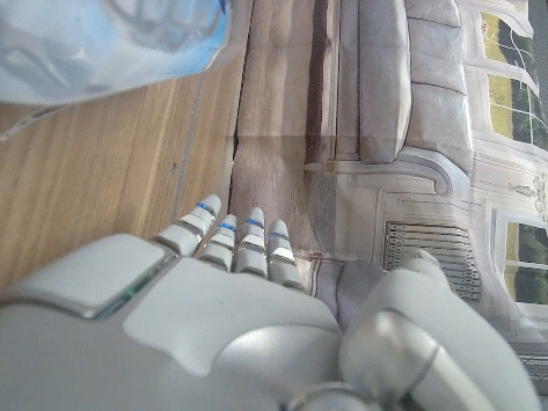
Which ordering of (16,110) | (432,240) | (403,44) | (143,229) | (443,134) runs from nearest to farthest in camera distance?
1. (16,110)
2. (143,229)
3. (432,240)
4. (443,134)
5. (403,44)

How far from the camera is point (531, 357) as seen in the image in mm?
451

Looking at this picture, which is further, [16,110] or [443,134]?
[443,134]

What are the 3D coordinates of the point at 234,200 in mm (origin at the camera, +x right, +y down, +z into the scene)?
(-85, -9, 588)

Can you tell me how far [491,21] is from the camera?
0.649 meters

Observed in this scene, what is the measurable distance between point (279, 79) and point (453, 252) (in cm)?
52.9

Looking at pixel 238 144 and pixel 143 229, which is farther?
pixel 238 144

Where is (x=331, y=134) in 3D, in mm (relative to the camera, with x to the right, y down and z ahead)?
(130, -144, 563)

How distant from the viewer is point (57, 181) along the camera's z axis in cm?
13.6

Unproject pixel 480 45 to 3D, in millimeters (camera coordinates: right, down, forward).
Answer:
(531, -380, 621)

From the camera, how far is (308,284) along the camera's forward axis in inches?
21.05

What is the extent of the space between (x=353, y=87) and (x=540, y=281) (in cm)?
59.2

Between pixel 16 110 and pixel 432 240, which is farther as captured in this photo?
pixel 432 240

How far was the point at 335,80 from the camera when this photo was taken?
0.601 metres

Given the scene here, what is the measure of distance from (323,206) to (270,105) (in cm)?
25.5

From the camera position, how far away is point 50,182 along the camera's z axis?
0.132 metres

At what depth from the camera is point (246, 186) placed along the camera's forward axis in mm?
594

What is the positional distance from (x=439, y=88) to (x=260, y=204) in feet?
1.598

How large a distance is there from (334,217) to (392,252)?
14.1 cm

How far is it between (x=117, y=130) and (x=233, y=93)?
48.5 cm

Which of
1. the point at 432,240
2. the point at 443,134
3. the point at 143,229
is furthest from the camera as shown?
the point at 443,134

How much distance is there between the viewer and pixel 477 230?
51.7 centimetres

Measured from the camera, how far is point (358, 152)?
546 millimetres
